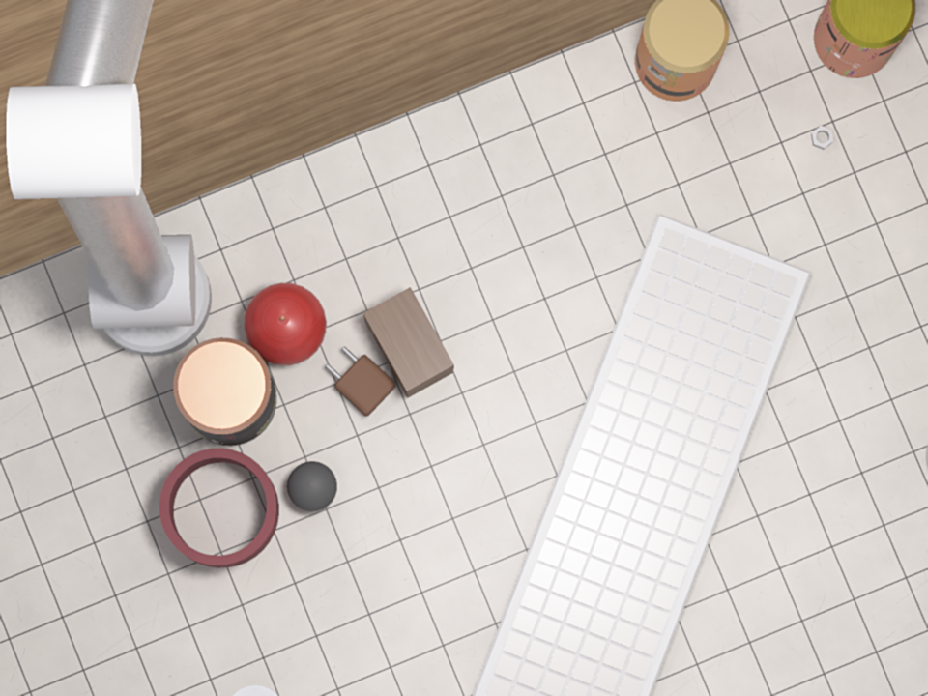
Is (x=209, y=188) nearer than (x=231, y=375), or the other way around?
(x=231, y=375)

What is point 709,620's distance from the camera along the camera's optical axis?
2.59m

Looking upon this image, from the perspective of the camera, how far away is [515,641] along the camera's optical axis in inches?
101.34

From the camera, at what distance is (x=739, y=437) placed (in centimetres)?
259.7

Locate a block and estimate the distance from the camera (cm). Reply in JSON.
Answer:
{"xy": [409, 342], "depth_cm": 256.1}

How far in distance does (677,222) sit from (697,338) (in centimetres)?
9.4

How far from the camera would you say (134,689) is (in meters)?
2.58

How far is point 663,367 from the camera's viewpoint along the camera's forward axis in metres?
2.60

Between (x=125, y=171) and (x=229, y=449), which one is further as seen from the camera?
(x=229, y=449)

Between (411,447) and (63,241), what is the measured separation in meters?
1.00

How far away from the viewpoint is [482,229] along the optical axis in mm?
2629

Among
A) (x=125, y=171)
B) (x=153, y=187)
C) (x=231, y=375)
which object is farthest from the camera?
(x=153, y=187)

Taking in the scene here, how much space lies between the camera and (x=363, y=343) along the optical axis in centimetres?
261.8

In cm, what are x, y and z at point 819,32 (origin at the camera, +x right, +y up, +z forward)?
(28.1, 25.0, 260.7)

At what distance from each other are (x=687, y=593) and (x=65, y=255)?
1.841 feet

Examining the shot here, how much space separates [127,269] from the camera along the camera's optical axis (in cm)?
233.2

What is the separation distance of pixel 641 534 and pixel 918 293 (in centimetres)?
29.6

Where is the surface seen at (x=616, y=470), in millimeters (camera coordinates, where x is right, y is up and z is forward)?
(120, -96, 2590)
